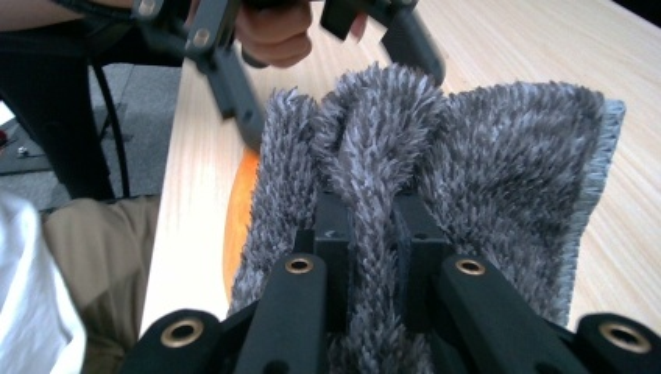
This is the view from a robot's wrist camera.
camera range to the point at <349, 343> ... 74 millimeters.
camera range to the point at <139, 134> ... 1300 millimeters.
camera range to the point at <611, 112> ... 79 millimeters.
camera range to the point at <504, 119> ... 82 millimeters.
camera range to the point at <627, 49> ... 409 millimeters.
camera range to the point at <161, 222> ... 228 millimeters.
